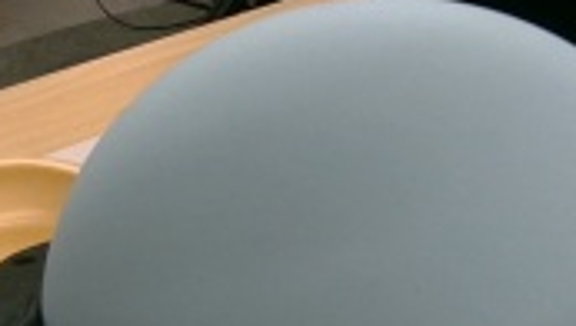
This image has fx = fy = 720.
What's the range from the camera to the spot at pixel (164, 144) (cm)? approx. 7.4 centimetres
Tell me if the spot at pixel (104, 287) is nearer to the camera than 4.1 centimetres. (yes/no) no
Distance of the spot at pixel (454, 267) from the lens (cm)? approx. 6.9 centimetres
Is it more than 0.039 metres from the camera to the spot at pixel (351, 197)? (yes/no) yes
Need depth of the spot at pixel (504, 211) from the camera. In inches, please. approx. 2.8 inches
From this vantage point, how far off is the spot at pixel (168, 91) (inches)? approx. 3.0 inches
